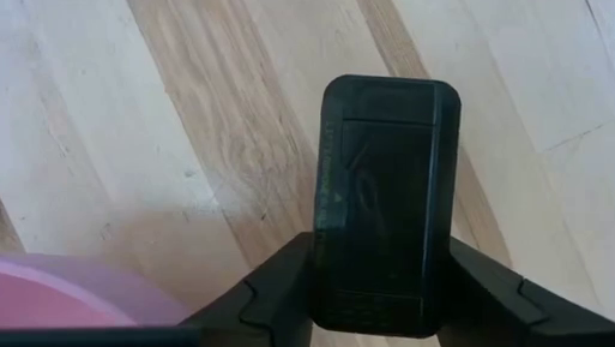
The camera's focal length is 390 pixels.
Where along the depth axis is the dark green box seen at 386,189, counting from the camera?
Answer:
Depth: 8.4cm.
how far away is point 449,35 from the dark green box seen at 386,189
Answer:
~11.1cm
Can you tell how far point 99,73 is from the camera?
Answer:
Its depth is about 17.8cm.
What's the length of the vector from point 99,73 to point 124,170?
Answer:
It's about 4.5cm.
